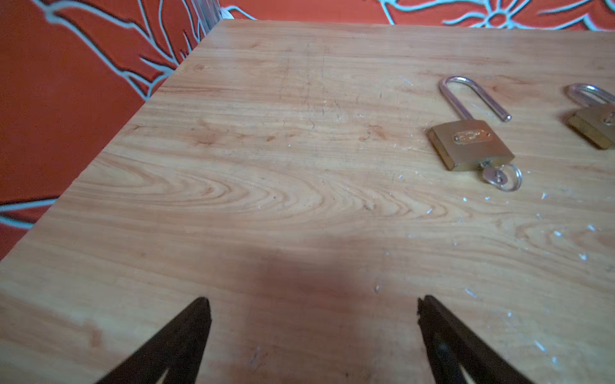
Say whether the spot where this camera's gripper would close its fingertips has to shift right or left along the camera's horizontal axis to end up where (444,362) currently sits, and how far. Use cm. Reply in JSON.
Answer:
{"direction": "right", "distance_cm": 5.0}

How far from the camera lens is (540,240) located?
0.160m

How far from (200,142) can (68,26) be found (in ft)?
0.604

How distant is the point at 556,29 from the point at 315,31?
0.388 m

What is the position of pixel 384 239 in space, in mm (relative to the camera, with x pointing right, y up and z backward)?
(56, -40, -167)

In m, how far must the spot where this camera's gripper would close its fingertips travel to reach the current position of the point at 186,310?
0.049

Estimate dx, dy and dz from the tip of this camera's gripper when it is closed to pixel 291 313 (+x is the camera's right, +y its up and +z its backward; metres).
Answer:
(-0.013, -0.029, -0.049)

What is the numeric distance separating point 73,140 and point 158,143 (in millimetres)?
107

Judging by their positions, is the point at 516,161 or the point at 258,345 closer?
the point at 258,345

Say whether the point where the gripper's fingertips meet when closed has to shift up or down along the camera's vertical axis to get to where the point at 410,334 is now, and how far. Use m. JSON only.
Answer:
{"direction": "down", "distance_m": 0.036}

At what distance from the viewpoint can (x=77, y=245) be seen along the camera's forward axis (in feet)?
0.581

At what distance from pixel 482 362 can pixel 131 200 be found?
258 millimetres

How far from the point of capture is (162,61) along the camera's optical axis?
34.8cm

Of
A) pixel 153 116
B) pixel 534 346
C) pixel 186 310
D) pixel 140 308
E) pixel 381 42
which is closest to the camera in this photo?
pixel 186 310

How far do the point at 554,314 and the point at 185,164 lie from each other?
309 mm

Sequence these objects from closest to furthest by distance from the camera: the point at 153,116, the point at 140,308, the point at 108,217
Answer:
the point at 140,308 → the point at 108,217 → the point at 153,116

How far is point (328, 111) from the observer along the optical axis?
0.251 m

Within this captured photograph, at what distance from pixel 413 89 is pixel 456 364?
0.263 m

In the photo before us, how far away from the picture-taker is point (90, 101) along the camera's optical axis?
0.260 meters

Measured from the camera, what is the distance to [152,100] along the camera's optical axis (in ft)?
0.913

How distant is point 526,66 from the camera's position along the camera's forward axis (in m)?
0.279

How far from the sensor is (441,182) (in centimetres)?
19.3

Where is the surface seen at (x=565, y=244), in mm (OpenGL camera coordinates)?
(185, -42, -158)

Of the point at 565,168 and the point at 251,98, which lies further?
the point at 251,98

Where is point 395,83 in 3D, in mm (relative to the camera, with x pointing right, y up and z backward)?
(106, 120, -275)

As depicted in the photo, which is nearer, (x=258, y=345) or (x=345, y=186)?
(x=258, y=345)

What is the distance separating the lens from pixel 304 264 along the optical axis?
0.160 metres
